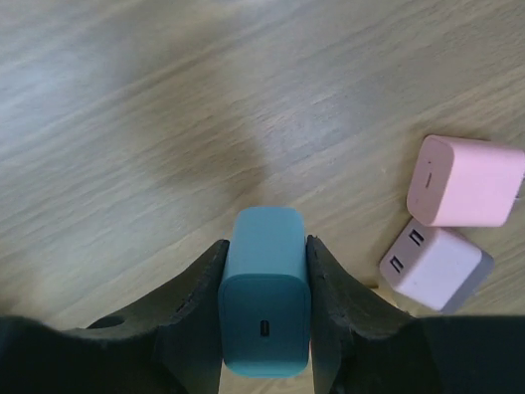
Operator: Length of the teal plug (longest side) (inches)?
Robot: 2.3 inches
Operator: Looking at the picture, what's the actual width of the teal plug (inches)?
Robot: 1.0 inches
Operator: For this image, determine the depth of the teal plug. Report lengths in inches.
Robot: 4.4 inches
